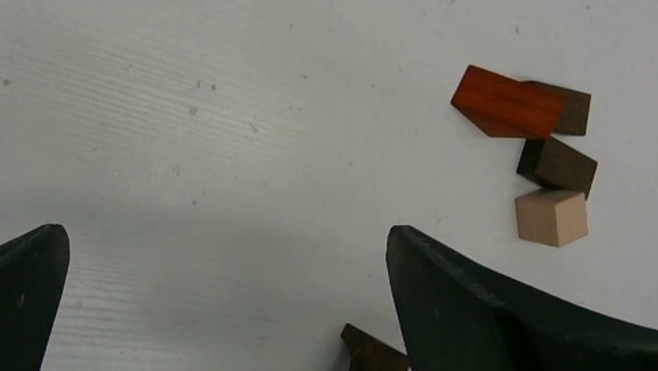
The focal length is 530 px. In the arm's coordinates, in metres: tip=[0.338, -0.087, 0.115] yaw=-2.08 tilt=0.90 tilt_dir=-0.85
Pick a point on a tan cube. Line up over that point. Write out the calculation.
Tan cube: at (552, 217)
Going straight down, the gripper lands at: (136, 223)
Error right in the image ≈ 0.262 m
Error up in the image ≈ -0.004 m
Image right, in the arm's axes = (cos(yaw), sin(yaw)) = (cos(-2.08), sin(-2.08)) = (-0.487, -0.873)
Image up, in the arm's axes = (-sin(yaw), cos(yaw)) = (0.873, -0.487)
Move = error right × image right + error up × image up = 0.262 × (-0.487, -0.873) + (-0.004) × (0.873, -0.487) = (-0.131, -0.227) m
Goal = tip + move = (0.338, -0.087) + (-0.131, -0.227) = (0.207, -0.314) m
Distance to move = √((-0.131)² + (-0.227)²) = 0.262 m
Already lined up (within 0.02 m)? 0.262 ≥ 0.02, so no
